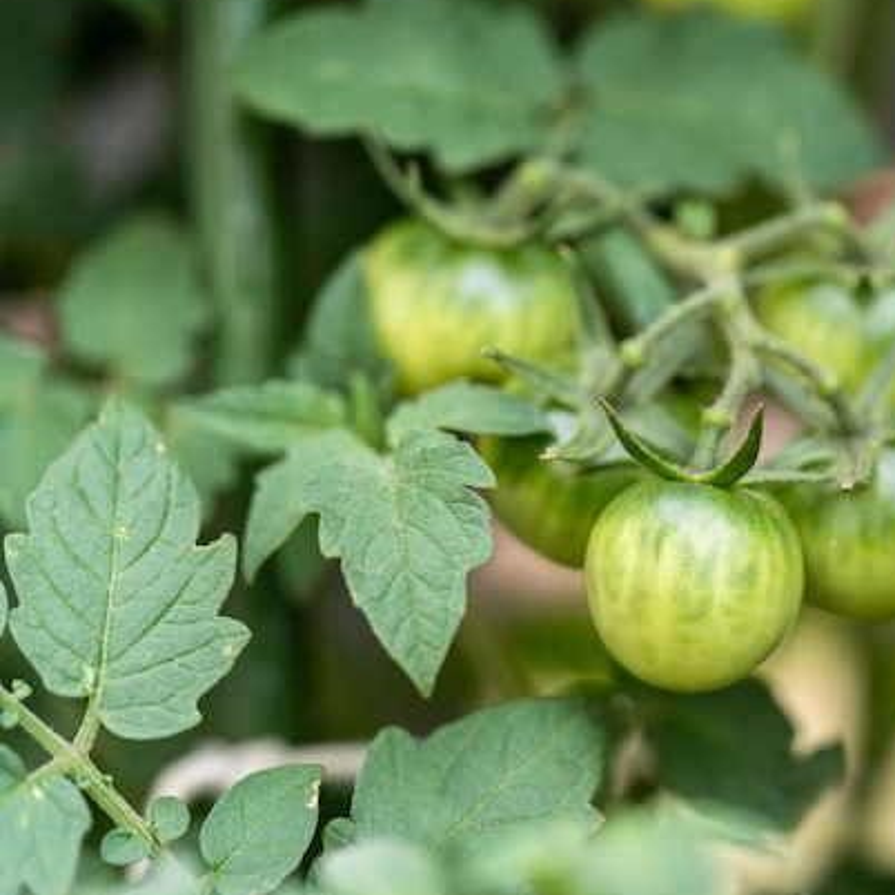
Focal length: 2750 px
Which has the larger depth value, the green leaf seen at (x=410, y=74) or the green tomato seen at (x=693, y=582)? That would be the green leaf.
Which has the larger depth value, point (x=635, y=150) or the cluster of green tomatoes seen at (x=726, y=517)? That would be point (x=635, y=150).
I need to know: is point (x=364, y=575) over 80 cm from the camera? no
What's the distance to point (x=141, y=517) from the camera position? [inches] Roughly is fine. 14 in, roughly.
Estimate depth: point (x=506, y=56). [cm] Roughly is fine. Somewhere near 48 cm.
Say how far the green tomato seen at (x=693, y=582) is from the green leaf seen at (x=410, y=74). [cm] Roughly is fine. I get 14 cm.
